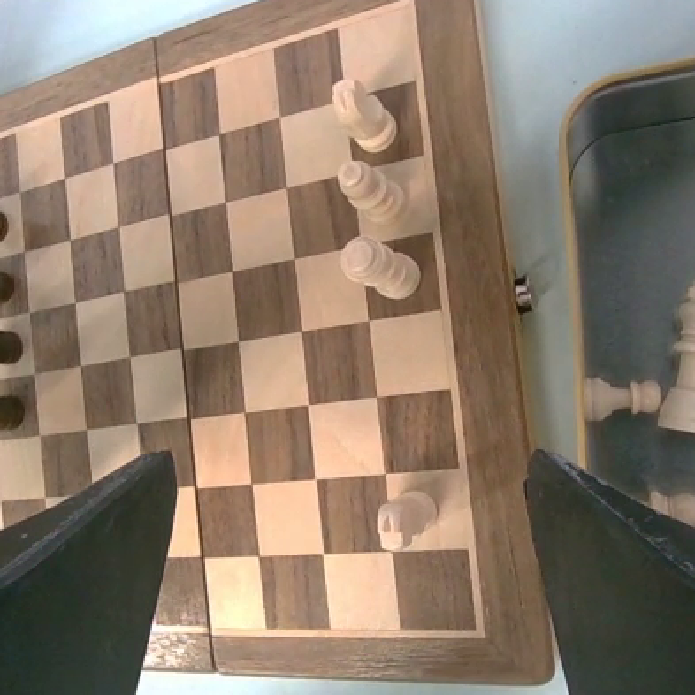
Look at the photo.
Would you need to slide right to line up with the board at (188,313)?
No.
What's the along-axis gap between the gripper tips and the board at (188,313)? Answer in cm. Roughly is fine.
14 cm.
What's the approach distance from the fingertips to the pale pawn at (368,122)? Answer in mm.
150 mm.
